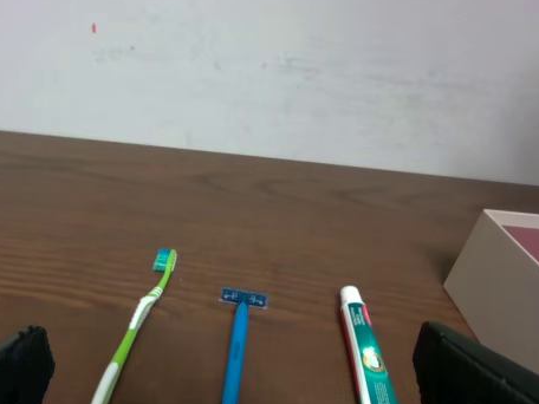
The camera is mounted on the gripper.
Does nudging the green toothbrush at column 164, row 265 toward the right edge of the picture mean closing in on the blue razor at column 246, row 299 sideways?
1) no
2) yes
2) yes
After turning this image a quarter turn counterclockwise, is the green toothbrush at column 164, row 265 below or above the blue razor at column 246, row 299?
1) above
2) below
2) below
